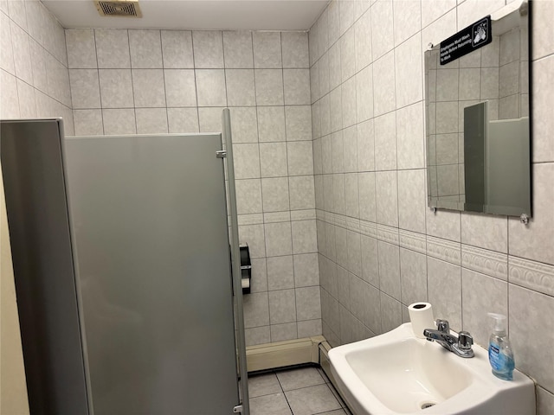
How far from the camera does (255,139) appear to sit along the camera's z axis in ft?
9.23

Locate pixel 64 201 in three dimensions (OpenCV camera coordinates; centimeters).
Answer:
(-60, -2, 105)

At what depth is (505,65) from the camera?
108 cm

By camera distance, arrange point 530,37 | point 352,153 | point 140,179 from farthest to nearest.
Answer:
point 352,153 > point 140,179 > point 530,37

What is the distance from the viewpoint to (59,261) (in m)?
1.06

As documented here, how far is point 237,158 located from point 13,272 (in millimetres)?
1910

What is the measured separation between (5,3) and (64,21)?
785 mm

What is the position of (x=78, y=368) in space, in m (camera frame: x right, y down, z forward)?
(-0.58, 0.47, 1.08)

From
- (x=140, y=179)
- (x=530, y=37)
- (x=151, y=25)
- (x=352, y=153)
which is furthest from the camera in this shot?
(x=151, y=25)

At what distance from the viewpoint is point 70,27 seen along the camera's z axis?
2.52 meters

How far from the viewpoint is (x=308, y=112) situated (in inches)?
114

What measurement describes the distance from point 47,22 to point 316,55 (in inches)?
67.5

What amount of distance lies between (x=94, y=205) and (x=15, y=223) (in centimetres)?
71

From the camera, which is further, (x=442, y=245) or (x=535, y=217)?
(x=442, y=245)

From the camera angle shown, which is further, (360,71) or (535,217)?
(360,71)

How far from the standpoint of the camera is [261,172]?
2836mm

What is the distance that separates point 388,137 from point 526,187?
2.62 feet

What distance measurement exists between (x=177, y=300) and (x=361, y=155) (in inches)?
48.3

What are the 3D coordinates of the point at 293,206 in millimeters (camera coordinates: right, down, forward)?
(132, -10, 2914)

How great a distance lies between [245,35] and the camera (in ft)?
9.00

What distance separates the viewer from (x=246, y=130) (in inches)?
110

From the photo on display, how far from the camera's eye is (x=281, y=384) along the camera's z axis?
276 cm

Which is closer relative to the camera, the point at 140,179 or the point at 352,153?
the point at 140,179
